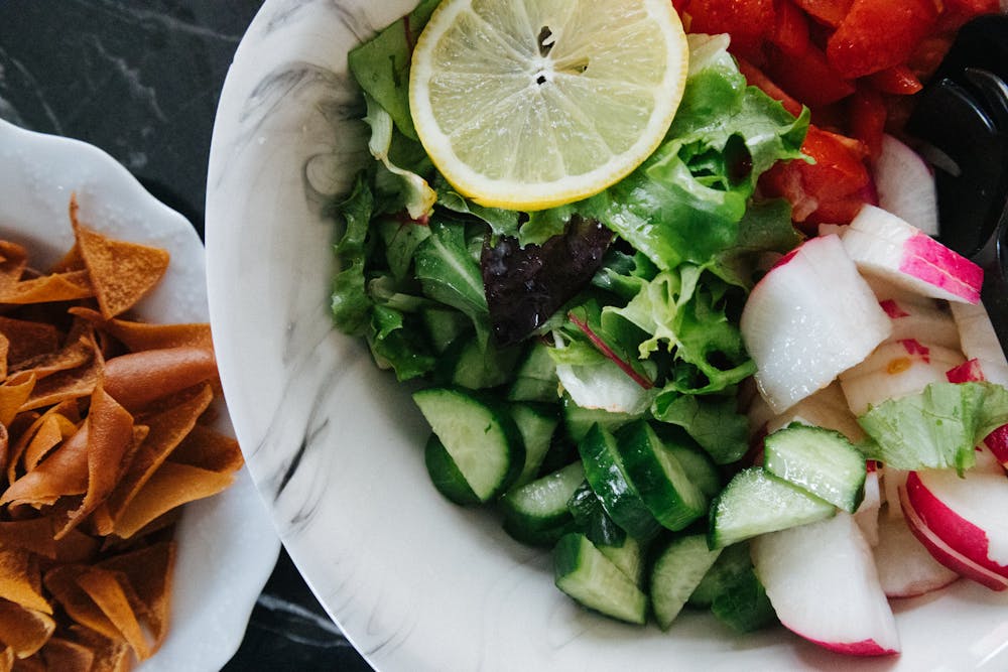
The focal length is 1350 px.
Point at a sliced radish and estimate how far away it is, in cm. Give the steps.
Location: (809, 322)
Opposite edges: (771, 407), (842, 244)
Span in pixels = √((842 - 771)² + (407 - 244)²) = 178 px
Actual span ≈ 3.7 cm
Depth = focal length × actual span / span in pixels = 1350 × 3.7 / 178 = 28.1 cm
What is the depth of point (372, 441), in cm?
29.0
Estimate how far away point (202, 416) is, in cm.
34.4
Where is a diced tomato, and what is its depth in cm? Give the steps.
Location: (822, 180)
Opposite edges: (768, 195), (864, 163)
Span in pixels = √((864 - 768)² + (195 - 163)²) = 101 px
Actual span ≈ 2.2 cm
Depth = focal length × actual span / span in pixels = 1350 × 2.2 / 101 = 29.4 cm
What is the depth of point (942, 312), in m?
0.296
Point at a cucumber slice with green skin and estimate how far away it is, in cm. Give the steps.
Location: (761, 508)
Opposite edges: (711, 516), (831, 504)
Span in pixels = √((831 - 711)² + (516 - 504)²) = 121 px
Actual span ≈ 2.5 cm
Depth = focal length × actual span / span in pixels = 1350 × 2.5 / 121 = 27.9 cm
